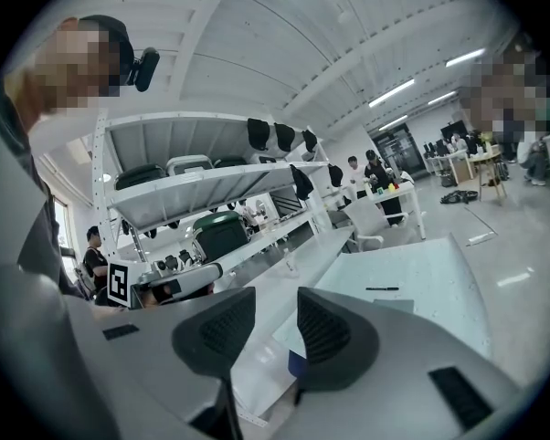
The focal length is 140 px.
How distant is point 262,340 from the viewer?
0.487m

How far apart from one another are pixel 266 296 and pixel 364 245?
1149 millimetres

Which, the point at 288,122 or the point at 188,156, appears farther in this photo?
the point at 288,122

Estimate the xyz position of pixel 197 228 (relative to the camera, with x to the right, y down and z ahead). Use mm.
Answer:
(-400, 45, 661)

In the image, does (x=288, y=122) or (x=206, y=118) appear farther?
(x=288, y=122)

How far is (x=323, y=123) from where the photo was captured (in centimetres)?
326.8

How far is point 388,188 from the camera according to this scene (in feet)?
5.964

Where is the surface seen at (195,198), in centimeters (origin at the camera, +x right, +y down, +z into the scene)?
(-51.8, -14.0, 81.7)

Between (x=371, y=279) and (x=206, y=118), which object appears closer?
(x=371, y=279)

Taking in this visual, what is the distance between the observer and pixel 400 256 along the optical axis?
0.549 meters

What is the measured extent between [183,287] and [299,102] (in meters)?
2.857

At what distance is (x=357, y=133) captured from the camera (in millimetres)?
3883

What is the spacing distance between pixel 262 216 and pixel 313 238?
8.589 feet

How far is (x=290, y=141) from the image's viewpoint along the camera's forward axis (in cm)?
104.6

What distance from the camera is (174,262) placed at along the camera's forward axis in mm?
4435

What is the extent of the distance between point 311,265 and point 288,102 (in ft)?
8.855

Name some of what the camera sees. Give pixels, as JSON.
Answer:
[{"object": "notebook", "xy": [395, 304]}]

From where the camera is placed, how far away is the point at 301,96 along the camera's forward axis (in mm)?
1881
